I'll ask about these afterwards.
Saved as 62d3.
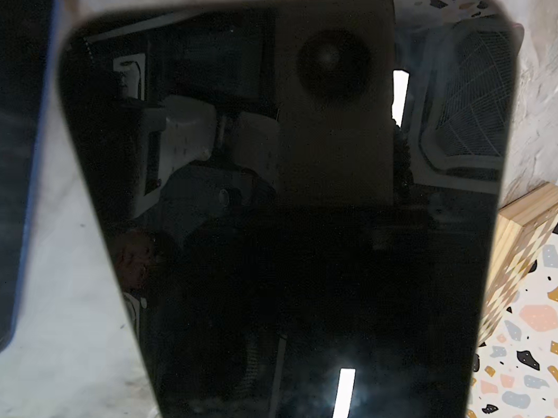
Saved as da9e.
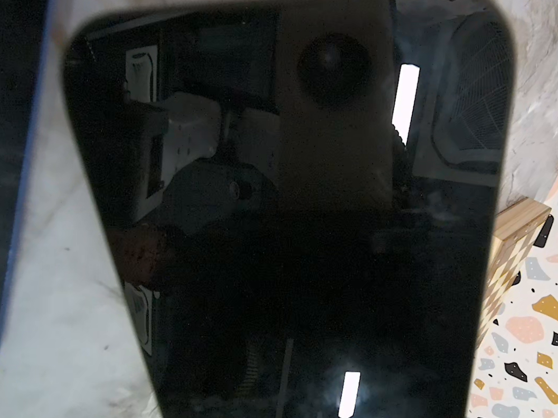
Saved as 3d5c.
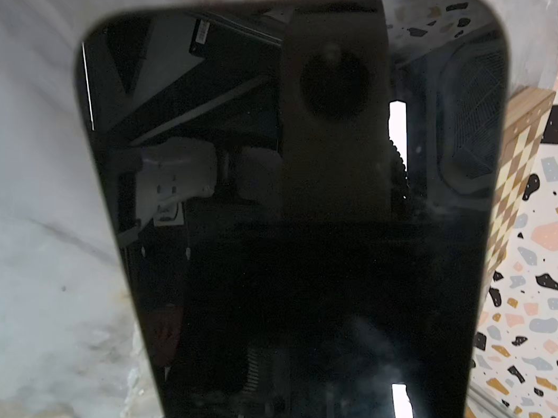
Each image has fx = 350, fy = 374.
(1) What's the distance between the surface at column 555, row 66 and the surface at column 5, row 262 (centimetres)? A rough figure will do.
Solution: 54 centimetres
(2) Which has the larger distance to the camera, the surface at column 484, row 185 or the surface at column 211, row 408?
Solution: The surface at column 211, row 408
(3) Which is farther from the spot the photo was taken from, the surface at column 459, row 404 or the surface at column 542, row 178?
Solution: The surface at column 542, row 178
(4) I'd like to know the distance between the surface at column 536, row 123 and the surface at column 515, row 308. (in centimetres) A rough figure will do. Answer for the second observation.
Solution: 39 centimetres
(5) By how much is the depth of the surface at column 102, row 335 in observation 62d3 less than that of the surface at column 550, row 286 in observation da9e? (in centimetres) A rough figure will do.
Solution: 37 centimetres
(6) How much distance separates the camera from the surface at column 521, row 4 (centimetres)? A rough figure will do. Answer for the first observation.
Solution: 20 centimetres
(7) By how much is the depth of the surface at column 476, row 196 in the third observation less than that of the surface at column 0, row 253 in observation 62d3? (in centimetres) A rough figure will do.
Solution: 5 centimetres
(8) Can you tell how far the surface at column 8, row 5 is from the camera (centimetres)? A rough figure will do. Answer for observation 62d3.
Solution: 9 centimetres
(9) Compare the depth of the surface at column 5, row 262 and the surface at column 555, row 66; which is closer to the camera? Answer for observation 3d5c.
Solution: The surface at column 5, row 262
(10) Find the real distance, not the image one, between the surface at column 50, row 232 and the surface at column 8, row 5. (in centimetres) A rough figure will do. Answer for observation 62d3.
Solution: 6 centimetres
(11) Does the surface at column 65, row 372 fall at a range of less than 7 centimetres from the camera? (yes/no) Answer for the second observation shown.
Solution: No
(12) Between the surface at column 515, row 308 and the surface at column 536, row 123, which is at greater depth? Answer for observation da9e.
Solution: The surface at column 515, row 308
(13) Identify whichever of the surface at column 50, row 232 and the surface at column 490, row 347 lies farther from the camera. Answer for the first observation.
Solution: The surface at column 490, row 347
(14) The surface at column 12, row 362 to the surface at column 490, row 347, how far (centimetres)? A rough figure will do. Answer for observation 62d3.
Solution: 76 centimetres
